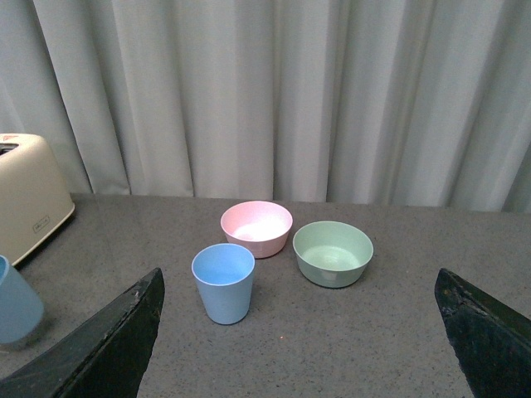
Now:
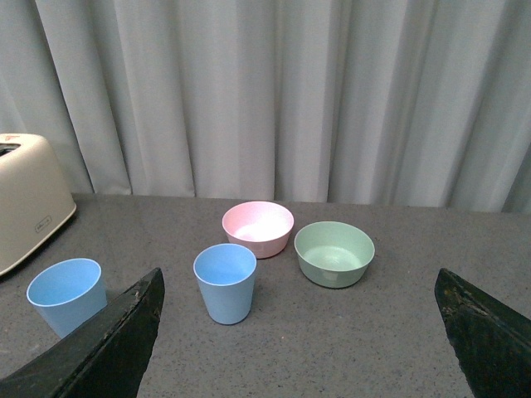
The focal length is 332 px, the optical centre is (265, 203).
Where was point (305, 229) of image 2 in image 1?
[304, 228]
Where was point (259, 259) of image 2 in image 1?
[257, 259]
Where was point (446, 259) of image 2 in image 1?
[445, 258]
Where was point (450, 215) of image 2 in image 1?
[449, 215]
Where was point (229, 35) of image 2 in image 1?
[227, 35]
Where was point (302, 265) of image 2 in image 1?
[301, 265]
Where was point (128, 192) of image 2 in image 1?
[126, 192]
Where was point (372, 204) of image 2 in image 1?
[370, 203]
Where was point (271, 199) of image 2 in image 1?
[270, 199]
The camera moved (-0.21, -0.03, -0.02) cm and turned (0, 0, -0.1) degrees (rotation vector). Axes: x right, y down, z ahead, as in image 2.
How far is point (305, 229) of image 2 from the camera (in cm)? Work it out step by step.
Match in image 1: (304, 228)
Lens distortion: small
With the camera's turn undone = (304, 228) rotated by (0, 0, 0.1) degrees = (304, 228)
Shift in x = 304 − 305 = -1 px, too small to triangulate
Depth by eye ≈ 53.2 cm
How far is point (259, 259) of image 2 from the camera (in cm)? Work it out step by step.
Match in image 1: (257, 259)
Lens distortion: small
With the camera's turn undone = (257, 259) rotated by (0, 0, 0.1) degrees = (257, 259)
Shift in x = 257 − 259 = -2 px, too small to triangulate
Depth by eye ≈ 53.6 cm
